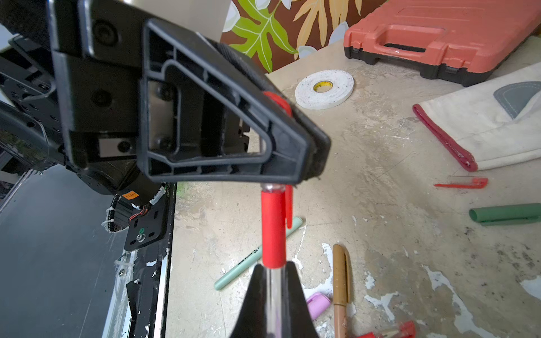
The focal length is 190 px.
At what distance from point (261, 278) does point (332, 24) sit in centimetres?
65.6

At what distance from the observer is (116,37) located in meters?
0.071

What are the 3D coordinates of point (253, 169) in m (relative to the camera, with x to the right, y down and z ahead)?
(-0.006, 0.000, 0.072)

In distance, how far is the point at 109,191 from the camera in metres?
0.302

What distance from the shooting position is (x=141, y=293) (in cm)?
27.4

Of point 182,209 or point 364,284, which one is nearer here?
point 364,284

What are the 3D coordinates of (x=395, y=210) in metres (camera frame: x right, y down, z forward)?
(0.157, 0.049, 0.236)

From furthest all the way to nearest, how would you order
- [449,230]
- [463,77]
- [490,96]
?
[463,77]
[490,96]
[449,230]

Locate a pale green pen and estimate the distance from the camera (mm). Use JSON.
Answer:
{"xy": [245, 264], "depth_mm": 245}

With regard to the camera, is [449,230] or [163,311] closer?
[449,230]

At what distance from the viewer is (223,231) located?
29.2 centimetres

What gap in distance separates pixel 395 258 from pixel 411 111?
0.231 m

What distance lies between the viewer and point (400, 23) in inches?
14.58

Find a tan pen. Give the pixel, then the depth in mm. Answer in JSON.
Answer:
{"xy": [339, 283], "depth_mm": 199}

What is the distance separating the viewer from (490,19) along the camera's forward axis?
30.0cm

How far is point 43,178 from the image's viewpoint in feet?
1.859

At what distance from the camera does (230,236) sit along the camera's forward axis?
0.284 metres

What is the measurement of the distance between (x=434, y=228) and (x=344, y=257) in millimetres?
105

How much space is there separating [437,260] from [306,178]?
8.82 inches

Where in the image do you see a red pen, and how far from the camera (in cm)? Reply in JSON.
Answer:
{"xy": [274, 288], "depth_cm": 7.8}
